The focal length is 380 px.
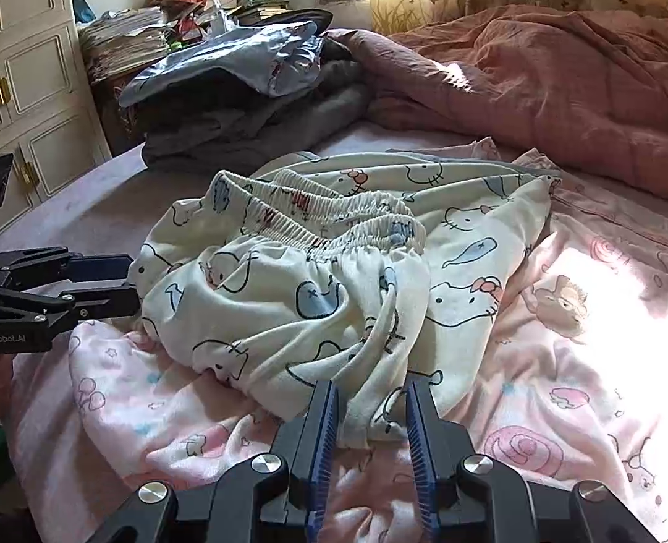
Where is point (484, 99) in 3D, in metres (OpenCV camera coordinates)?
(0.164, -0.196, 0.371)

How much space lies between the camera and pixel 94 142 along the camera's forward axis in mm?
1143

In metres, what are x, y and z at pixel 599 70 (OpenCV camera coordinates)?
(0.296, -0.240, 0.312)

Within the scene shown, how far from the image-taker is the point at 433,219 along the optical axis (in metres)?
0.244

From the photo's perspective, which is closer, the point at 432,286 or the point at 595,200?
the point at 432,286

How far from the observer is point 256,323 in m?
0.154

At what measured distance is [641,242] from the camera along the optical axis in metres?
0.207

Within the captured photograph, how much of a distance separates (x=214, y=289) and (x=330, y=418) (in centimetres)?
9.6

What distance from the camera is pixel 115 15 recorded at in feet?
3.281

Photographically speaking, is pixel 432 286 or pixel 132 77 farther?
pixel 132 77

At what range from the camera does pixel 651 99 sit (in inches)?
11.12

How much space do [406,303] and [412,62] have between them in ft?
1.456

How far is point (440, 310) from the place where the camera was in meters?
0.159

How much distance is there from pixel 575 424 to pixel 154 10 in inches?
63.57

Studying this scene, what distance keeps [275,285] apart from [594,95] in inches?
15.78

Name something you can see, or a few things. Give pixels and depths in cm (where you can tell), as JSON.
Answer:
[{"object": "white cabinet", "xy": [2, 81]}, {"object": "pink printed garment", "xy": [619, 371], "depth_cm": 13.0}]

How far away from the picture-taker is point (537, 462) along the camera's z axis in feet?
0.340

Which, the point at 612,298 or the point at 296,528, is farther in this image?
the point at 612,298
